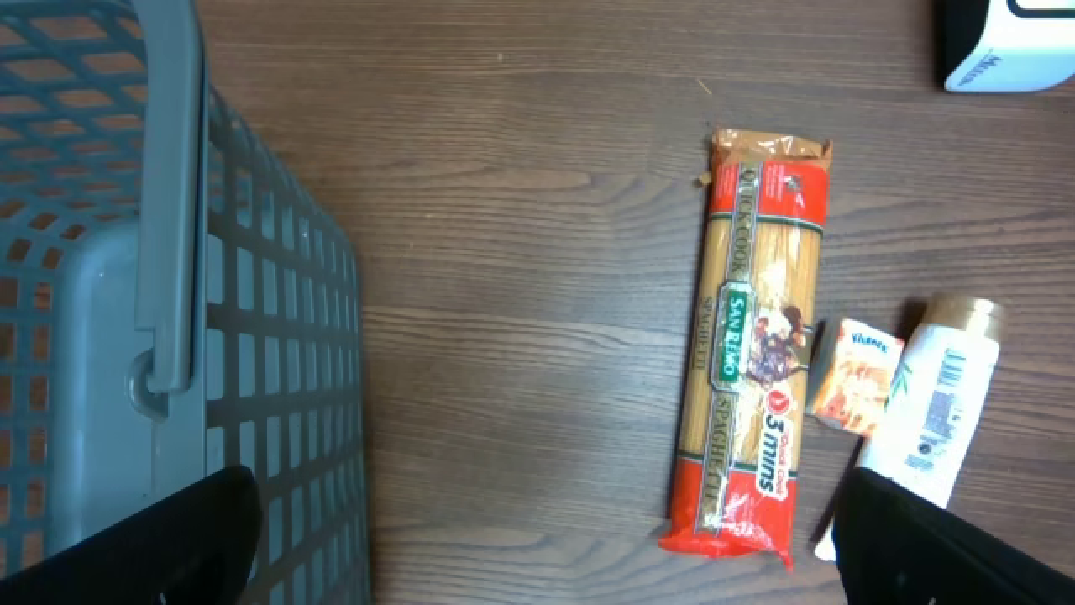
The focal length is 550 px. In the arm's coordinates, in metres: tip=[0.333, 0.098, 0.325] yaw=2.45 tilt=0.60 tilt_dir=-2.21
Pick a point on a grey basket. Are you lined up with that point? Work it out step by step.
Grey basket: pixel (180, 328)
Going straight down, the gripper lands at: (552, 407)
Offset right in the image ≈ -0.106 m
Offset up in the image ≈ 0.034 m
Image right, in the arm's axes = (cos(yaw), sin(yaw)) = (cos(2.45), sin(2.45)) = (-0.770, 0.638)
Image up, in the arm's axes = (-sin(yaw), cos(yaw)) = (-0.638, -0.770)
Move = offset right × image right + offset up × image up = -0.106 × (-0.770, 0.638) + 0.034 × (-0.638, -0.770) = (0.060, -0.094) m
Goal = tip + move = (0.333, 0.098) + (0.060, -0.094) = (0.393, 0.004) m
Length of the move = √(0.060² + (-0.094)²) = 0.112 m
Lined up (within 0.02 m)? 0.112 ≥ 0.02, so no
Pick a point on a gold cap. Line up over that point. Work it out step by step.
Gold cap: pixel (968, 313)
Going straight down, the gripper lands at: (552, 407)
Offset right in the image ≈ 0.286 m
Offset up in the image ≈ 0.070 m
Image right, in the arm's axes = (cos(yaw), sin(yaw)) = (cos(2.45), sin(2.45)) = (-0.770, 0.638)
Image up, in the arm's axes = (-sin(yaw), cos(yaw)) = (-0.638, -0.770)
Move = offset right × image right + offset up × image up = 0.286 × (-0.770, 0.638) + 0.070 × (-0.638, -0.770) = (-0.265, 0.129) m
Goal = tip + move = (0.333, 0.098) + (-0.265, 0.129) = (0.068, 0.227) m
Length of the move = √((-0.265)² + 0.129²) = 0.295 m
Lined up to begin with (within 0.02 m)? 0.295 ≥ 0.02, so no
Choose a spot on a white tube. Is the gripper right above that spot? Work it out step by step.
White tube: pixel (916, 447)
Going straight down, the gripper lands at: (552, 407)
Offset right in the image ≈ 0.254 m
Offset up in the image ≈ -0.022 m
Image right, in the arm's axes = (cos(yaw), sin(yaw)) = (cos(2.45), sin(2.45)) = (-0.770, 0.638)
Image up, in the arm's axes = (-sin(yaw), cos(yaw)) = (-0.638, -0.770)
Move = offset right × image right + offset up × image up = 0.254 × (-0.770, 0.638) + (-0.022) × (-0.638, -0.770) = (-0.182, 0.179) m
Goal = tip + move = (0.333, 0.098) + (-0.182, 0.179) = (0.151, 0.277) m
Length of the move = √((-0.182)² + 0.179²) = 0.255 m
Lined up (within 0.02 m)? 0.255 ≥ 0.02, so no
